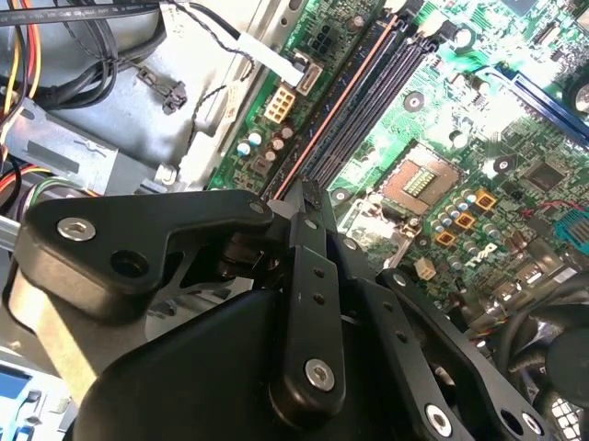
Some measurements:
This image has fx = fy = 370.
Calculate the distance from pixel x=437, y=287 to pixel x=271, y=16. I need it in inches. 9.2
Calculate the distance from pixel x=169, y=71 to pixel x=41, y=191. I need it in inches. 4.0
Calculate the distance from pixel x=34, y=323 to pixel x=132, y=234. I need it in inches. 0.9
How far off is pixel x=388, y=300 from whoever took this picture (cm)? 9.5
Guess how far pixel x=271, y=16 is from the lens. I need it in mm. 199
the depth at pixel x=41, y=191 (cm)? 19.2
